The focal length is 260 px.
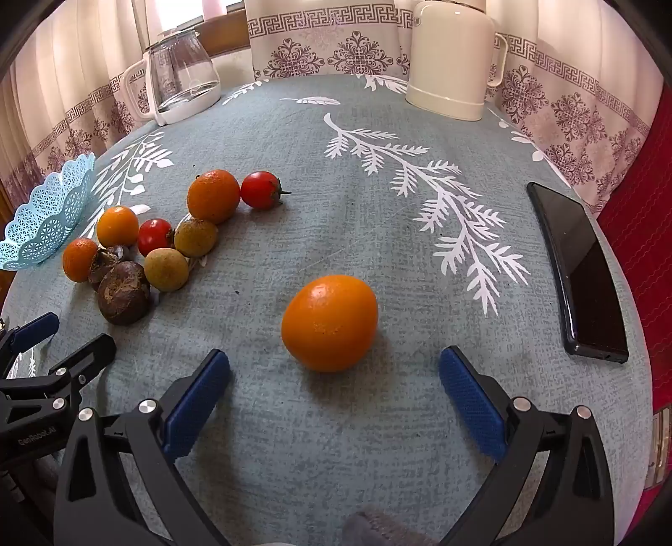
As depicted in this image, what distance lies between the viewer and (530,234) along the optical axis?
150mm

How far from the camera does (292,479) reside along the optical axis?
0.08 meters

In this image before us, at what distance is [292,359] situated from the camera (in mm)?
111

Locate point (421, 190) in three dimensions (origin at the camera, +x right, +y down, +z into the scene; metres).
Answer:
(0.066, -0.065, 0.179)

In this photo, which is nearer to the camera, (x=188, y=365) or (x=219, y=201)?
(x=188, y=365)

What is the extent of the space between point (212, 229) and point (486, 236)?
17.8 centimetres

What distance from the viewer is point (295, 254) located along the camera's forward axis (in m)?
0.15

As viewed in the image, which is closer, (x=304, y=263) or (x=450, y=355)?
(x=450, y=355)

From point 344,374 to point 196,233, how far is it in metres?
0.12

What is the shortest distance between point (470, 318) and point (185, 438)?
0.440ft

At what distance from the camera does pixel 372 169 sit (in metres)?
0.19

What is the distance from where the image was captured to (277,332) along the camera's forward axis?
119 millimetres

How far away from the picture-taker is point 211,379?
0.09 metres

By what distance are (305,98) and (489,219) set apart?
1.030 feet

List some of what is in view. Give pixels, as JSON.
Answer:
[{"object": "cream thermos jug", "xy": [451, 58]}, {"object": "black phone", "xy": [582, 268]}]

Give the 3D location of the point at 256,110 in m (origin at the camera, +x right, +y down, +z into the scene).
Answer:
(-0.112, -0.242, 0.307)

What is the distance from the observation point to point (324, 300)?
94 mm

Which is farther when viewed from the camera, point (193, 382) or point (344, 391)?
point (344, 391)
